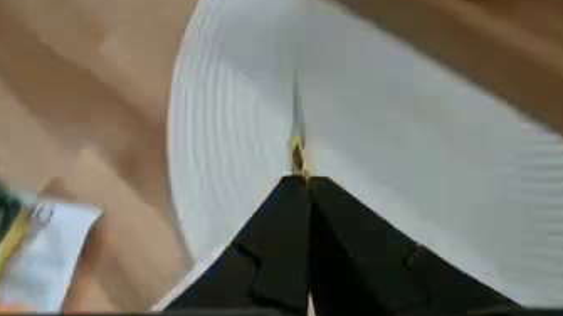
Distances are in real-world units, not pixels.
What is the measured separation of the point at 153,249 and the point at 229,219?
0.134 ft

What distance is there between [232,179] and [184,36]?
96 millimetres

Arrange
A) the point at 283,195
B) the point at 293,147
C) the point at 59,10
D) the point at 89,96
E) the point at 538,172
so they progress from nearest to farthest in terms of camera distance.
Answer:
the point at 283,195 → the point at 538,172 → the point at 293,147 → the point at 89,96 → the point at 59,10

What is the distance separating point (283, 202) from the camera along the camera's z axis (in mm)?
93

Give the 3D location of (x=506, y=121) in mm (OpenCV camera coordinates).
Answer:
(101, -17, 248)

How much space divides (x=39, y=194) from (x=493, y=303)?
284 millimetres

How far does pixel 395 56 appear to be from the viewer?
0.27 metres

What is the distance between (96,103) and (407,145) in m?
0.18

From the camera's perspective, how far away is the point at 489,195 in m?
0.24

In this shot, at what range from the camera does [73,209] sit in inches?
11.41

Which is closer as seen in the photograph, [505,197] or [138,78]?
[505,197]

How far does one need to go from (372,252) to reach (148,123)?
0.24m

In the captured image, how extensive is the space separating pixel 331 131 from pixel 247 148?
0.140 ft

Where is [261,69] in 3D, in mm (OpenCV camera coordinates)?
(-11, -47, 291)

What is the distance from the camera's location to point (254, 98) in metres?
0.29

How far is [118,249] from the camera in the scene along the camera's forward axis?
27.6 cm

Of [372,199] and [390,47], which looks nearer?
[372,199]

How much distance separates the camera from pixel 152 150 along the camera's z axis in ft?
0.96

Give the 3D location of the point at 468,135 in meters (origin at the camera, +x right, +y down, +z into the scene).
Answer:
(0.084, -0.011, 0.251)

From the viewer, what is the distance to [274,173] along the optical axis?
26.8cm

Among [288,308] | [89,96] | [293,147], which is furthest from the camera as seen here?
[89,96]

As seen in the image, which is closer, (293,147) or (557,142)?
(557,142)

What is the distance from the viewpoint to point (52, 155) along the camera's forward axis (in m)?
0.31
